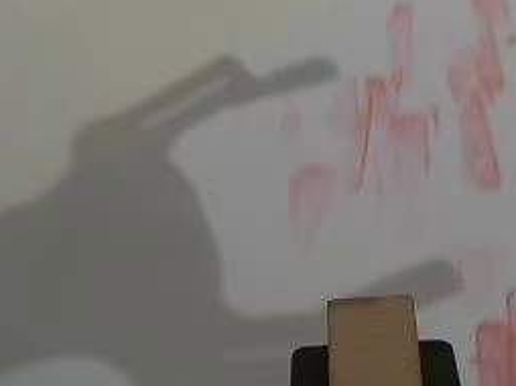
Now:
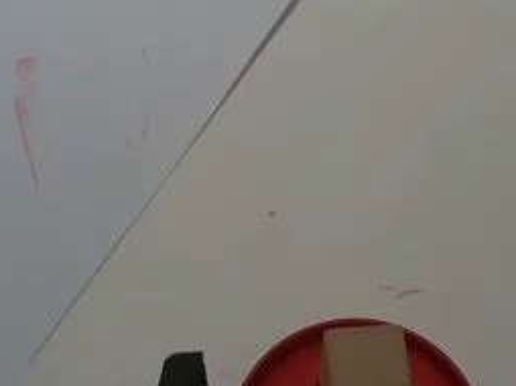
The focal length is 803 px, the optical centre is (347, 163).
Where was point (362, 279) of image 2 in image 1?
out of view
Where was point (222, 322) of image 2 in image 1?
out of view
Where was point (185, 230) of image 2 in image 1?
out of view
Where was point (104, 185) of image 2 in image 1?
out of view
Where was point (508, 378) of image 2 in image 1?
out of view
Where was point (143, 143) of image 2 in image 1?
out of view
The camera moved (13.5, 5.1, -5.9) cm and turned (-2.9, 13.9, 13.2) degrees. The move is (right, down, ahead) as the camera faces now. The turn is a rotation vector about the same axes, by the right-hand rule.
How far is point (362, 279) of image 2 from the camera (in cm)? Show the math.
Same point in image 1: out of view, so can't triangulate
Estimated depth ≈ 24.6 cm
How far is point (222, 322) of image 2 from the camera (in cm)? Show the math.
Same point in image 1: out of view, so can't triangulate
Estimated depth ≈ 23.5 cm
